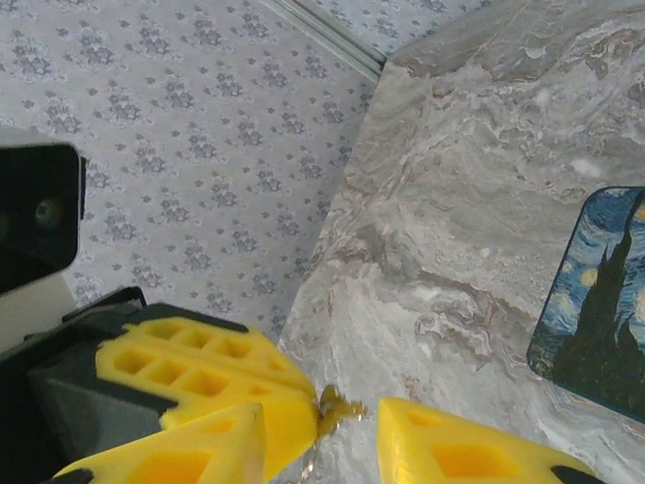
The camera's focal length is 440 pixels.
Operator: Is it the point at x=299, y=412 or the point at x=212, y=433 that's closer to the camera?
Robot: point at x=212, y=433
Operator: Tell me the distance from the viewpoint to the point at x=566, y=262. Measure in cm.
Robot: 28.2
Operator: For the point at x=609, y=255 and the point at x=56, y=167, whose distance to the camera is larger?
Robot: point at x=609, y=255
